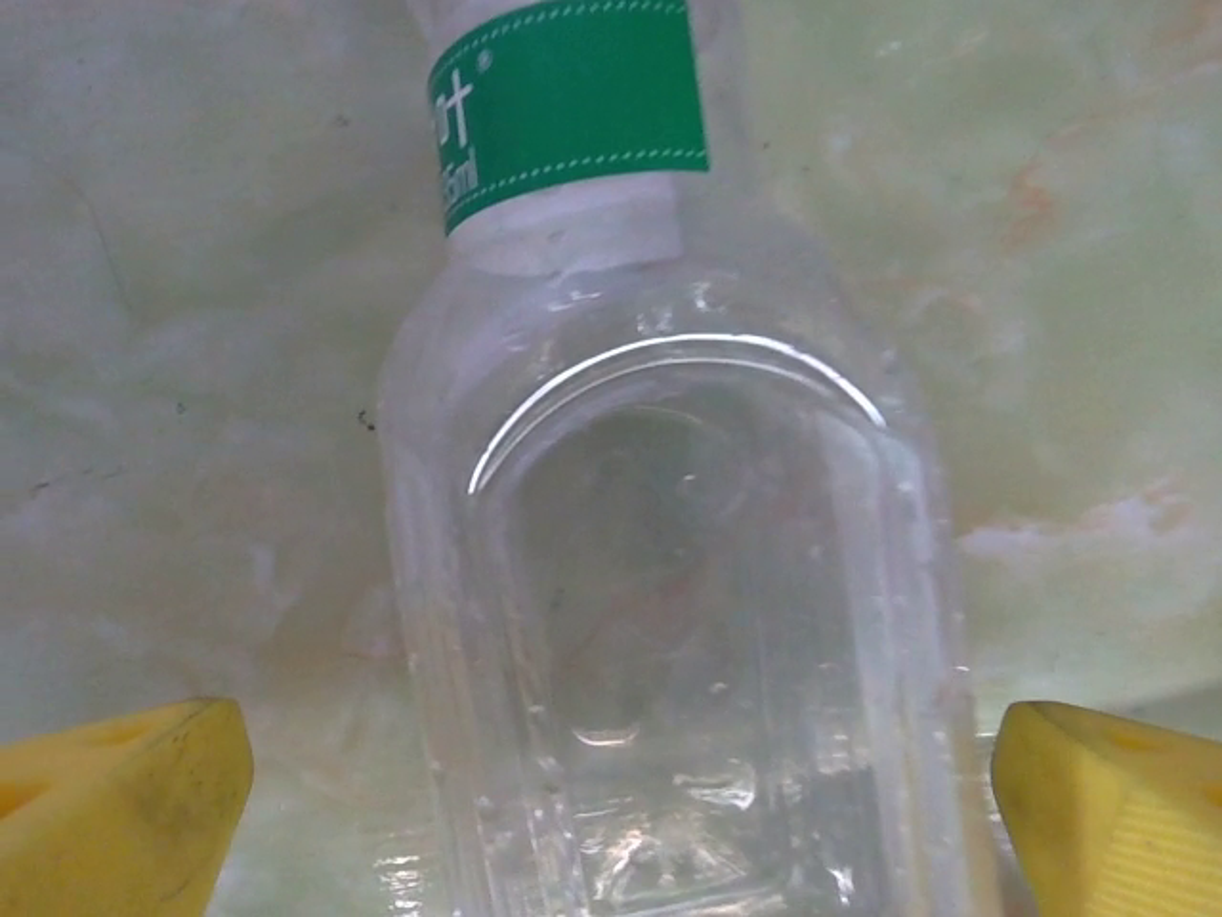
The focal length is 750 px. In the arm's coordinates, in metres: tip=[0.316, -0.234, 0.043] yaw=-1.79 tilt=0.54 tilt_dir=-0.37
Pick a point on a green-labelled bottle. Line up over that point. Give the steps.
Green-labelled bottle: pixel (669, 633)
Going straight down, the gripper lands at: (605, 644)
Offset right in the image ≈ 0.011 m
Offset up in the image ≈ 0.001 m
Image right, in the arm's axes = (cos(yaw), sin(yaw)) = (cos(-1.79), sin(-1.79)) = (-0.217, -0.976)
Image up, in the arm's axes = (-sin(yaw), cos(yaw)) = (0.976, -0.217)
Move = offset right × image right + offset up × image up = 0.011 × (-0.217, -0.976) + 0.001 × (0.976, -0.217) = (-0.001, -0.011) m
Target = tip + move = (0.316, -0.234) + (-0.001, -0.011) = (0.315, -0.245) m
Length of the move = √((-0.001)² + (-0.011)²) = 0.011 m
Lined up before moving (within 0.02 m)? 0.011 < 0.02, so yes
